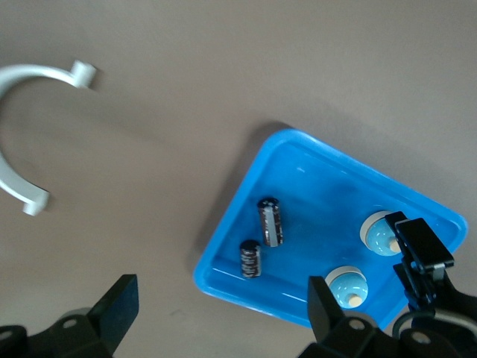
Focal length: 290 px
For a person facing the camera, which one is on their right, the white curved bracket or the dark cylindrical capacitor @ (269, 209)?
the white curved bracket
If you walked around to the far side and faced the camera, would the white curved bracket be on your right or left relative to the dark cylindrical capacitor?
right
